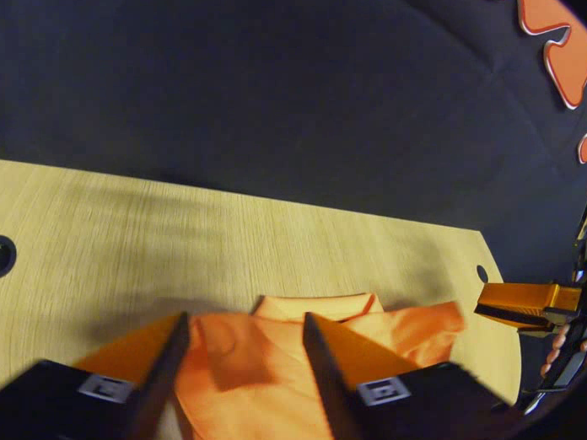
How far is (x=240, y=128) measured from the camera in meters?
0.227

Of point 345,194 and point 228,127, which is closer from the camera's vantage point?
point 228,127

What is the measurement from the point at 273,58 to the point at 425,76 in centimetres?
13.3

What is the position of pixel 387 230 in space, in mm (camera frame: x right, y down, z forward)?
(157, 21, 429)

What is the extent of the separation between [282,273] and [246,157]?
0.497 ft

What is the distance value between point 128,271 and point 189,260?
0.213 ft

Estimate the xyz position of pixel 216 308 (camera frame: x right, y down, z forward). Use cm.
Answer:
(-7.3, 10.0, 24.7)

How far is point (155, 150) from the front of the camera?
23.6 centimetres

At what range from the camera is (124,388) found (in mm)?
59

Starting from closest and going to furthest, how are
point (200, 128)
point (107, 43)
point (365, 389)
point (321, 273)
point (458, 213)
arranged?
point (365, 389) → point (107, 43) → point (200, 128) → point (321, 273) → point (458, 213)

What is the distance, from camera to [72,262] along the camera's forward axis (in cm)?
19.7

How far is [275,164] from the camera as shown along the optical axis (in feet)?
0.929

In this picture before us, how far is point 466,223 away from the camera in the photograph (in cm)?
55.0

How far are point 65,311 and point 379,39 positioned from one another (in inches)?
14.66

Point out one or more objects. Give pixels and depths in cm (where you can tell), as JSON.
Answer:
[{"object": "collar", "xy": [316, 307]}, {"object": "bright orange collared shirt", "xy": [248, 396], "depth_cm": 19.5}, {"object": "pale wood-grain worktop", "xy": [88, 235], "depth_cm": 22.0}]

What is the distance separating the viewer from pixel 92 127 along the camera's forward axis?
0.188 m

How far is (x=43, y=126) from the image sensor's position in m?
0.164

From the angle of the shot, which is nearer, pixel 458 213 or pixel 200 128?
pixel 200 128
